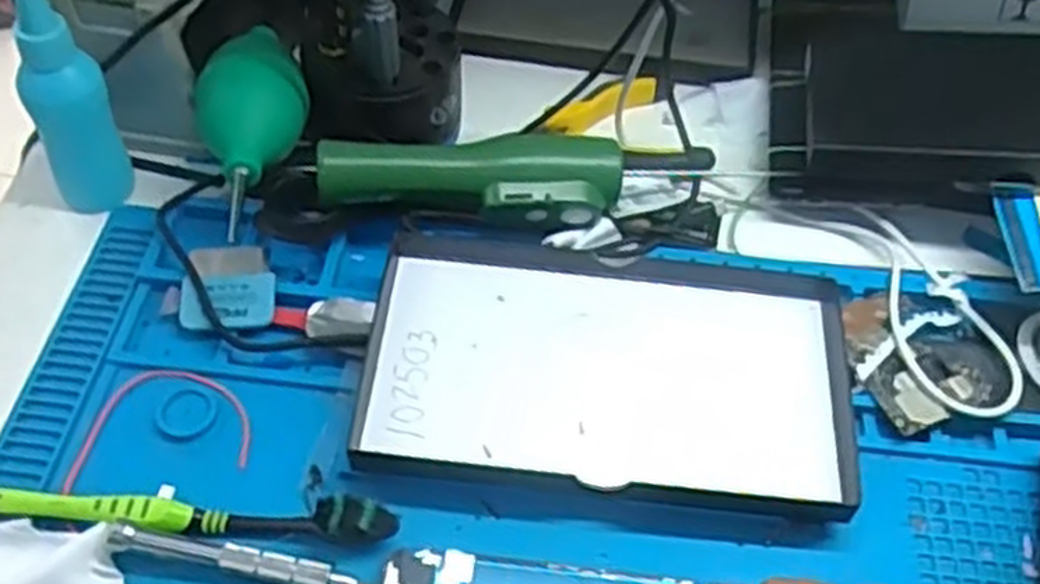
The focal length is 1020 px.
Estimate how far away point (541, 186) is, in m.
0.442
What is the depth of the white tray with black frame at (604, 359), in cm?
42.1
